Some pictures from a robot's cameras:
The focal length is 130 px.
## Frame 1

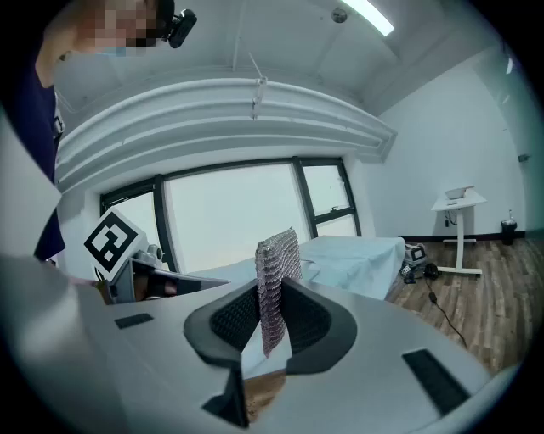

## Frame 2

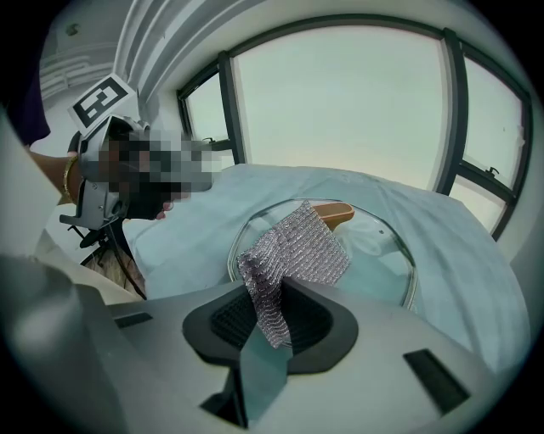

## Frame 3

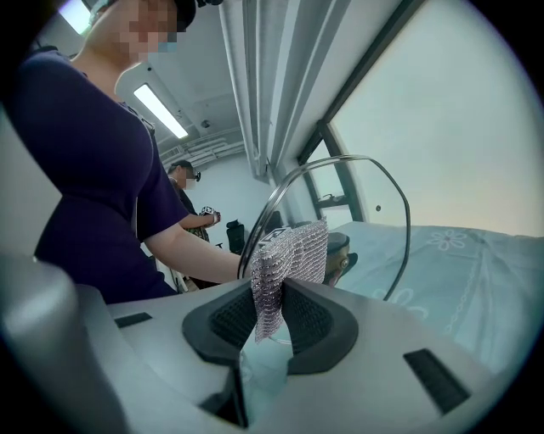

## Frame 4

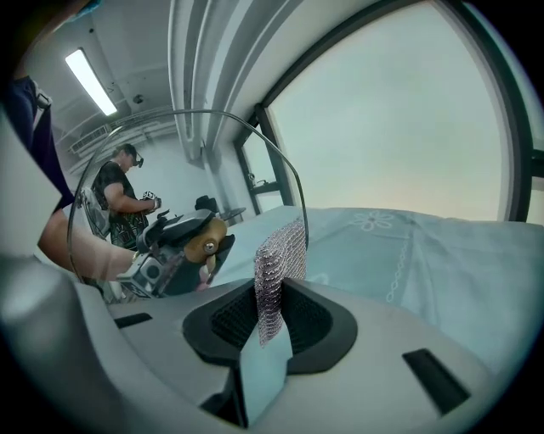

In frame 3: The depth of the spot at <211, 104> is 1.76 metres.
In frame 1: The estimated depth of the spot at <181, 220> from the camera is 1.28 metres.
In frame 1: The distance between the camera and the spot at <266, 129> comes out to 1.29 metres.
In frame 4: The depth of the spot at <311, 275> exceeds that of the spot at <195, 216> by 0.10 metres.
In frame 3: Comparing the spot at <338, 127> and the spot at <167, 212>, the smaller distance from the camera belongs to the spot at <167, 212>.
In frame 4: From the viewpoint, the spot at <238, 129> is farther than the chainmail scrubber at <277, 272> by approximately 1.52 metres.
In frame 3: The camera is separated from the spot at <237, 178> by 3.08 metres.
